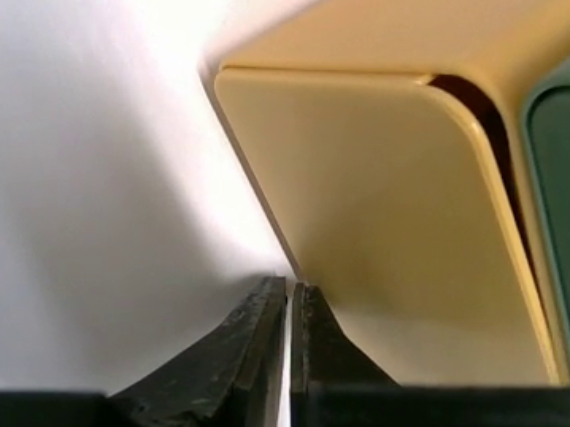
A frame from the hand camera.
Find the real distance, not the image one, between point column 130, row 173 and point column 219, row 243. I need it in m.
0.027 metres
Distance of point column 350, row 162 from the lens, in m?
0.107 metres
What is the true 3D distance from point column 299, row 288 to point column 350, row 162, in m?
0.041 metres
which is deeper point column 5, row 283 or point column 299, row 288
Point column 299, row 288
